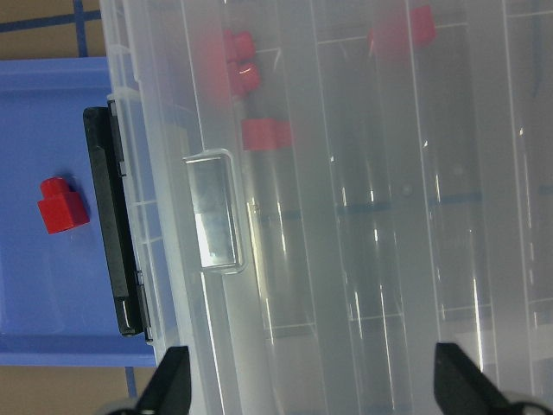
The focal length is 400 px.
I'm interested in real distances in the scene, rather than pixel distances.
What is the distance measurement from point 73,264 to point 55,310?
6.0 centimetres

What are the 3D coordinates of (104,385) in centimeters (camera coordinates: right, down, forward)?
(-20.7, 20.9, 47.5)

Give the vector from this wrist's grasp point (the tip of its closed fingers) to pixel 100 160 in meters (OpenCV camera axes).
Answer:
(-0.146, -0.094, 0.141)

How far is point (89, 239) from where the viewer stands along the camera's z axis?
460 millimetres

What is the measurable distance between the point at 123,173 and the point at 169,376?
20.1 cm

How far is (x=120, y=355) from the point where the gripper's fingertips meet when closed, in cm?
35.0

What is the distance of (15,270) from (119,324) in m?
0.238

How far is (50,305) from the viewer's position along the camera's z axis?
0.469 metres

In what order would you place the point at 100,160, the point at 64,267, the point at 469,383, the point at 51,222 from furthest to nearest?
the point at 64,267
the point at 51,222
the point at 100,160
the point at 469,383

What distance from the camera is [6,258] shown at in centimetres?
46.7

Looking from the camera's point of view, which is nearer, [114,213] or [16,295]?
[114,213]

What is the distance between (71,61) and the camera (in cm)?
41.7

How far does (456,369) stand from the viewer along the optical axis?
0.414 feet

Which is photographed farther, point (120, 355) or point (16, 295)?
point (16, 295)

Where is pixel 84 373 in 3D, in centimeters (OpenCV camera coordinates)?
(-23.1, 19.6, 47.5)

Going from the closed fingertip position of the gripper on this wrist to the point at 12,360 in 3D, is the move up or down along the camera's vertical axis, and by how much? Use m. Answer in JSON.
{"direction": "down", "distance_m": 0.114}

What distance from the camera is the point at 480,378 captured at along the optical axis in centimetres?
11.8

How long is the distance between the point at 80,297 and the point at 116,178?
232 millimetres

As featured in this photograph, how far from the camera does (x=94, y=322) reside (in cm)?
46.7

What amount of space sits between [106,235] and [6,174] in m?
0.241

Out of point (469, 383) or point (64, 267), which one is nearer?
point (469, 383)

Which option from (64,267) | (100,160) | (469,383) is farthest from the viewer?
(64,267)

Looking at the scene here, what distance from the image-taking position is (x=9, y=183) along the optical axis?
45.8 cm

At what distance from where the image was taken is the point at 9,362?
0.453m

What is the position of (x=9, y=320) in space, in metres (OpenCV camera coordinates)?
(-0.321, 0.132, 0.474)

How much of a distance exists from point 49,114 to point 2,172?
3.49 inches

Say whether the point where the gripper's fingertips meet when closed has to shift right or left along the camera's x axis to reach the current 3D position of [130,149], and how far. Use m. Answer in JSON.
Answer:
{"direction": "left", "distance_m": 0.115}
